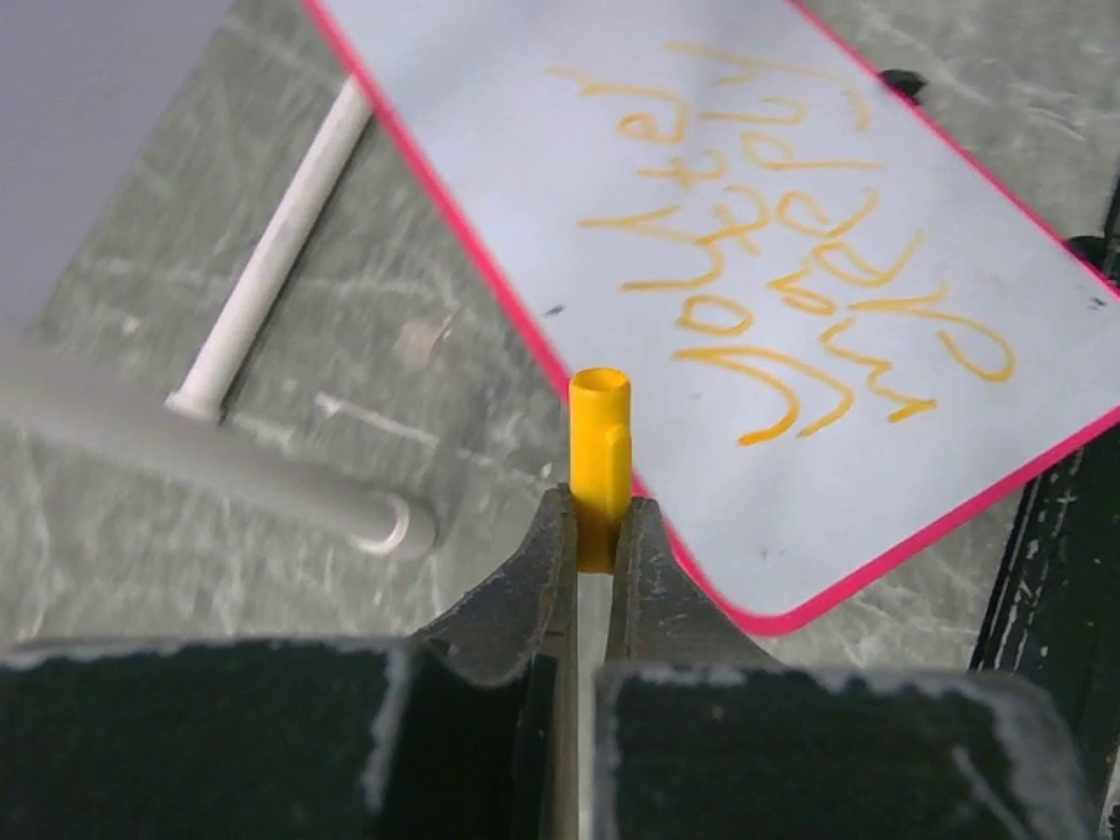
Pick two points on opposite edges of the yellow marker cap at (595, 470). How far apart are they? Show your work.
Real size ≈ 1.1 cm
Opposite edges: (571, 470), (630, 470)
Size in pixels = 630 - 571 = 59 px
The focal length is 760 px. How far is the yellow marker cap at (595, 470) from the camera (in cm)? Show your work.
Distance from the camera = focal length × real size / size in pixels = 760 × 1.1 / 59 = 14.2 cm
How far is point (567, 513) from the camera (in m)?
0.129
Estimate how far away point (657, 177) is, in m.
0.348
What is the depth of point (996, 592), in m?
0.392
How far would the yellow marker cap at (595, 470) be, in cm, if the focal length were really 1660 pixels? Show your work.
Distance from the camera = focal length × real size / size in pixels = 1660 × 1.1 / 59 = 30.9 cm
